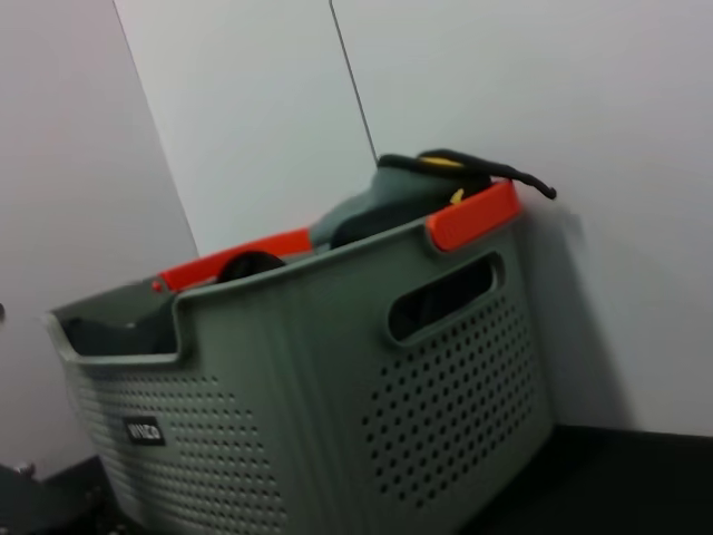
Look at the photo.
Query: Where along the depth axis is the surface at (89, 326), counting from the camera? I need it in inches.
Result: 21.5 in.
Query: Of the surface at (440, 388) and the surface at (158, 167), which one is farther from the camera?
Result: The surface at (158, 167).
Query: Let me know whether the surface at (342, 329) is farther from the camera than 10 in. Answer yes or no.
Result: Yes.
Query: whats closer to the camera the surface at (150, 123) or the surface at (624, 347)
Result: The surface at (624, 347).
Query: The surface at (64, 186): less than 22 in from camera? Answer yes or no.
Result: No.
Query: Now find how far the surface at (89, 326) is from the surface at (158, 167). I need it in inches.
Result: 16.2 in.
